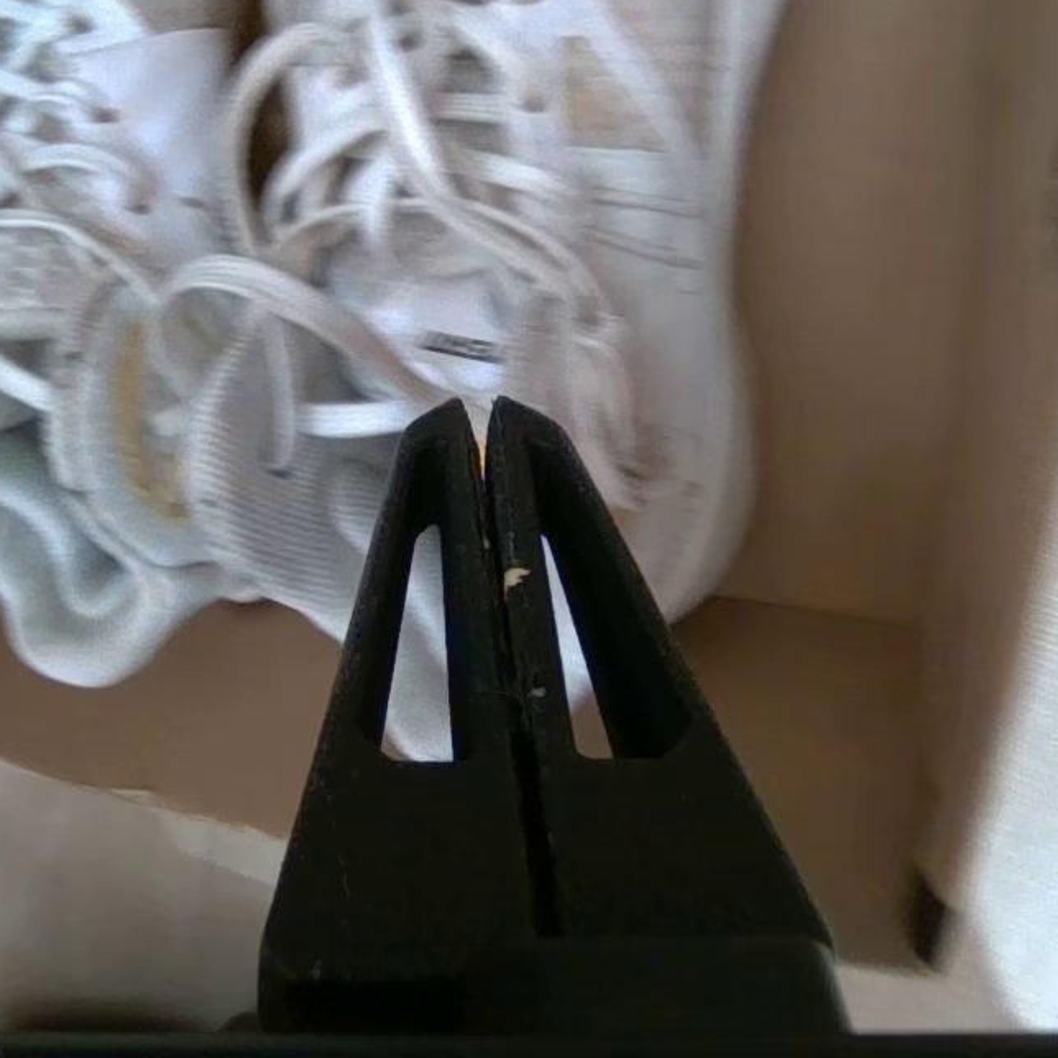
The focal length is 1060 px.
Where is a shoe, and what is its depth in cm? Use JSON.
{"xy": [523, 17], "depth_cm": 20.8}
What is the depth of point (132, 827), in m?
0.50
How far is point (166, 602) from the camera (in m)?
0.23
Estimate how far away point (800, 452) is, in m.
0.28
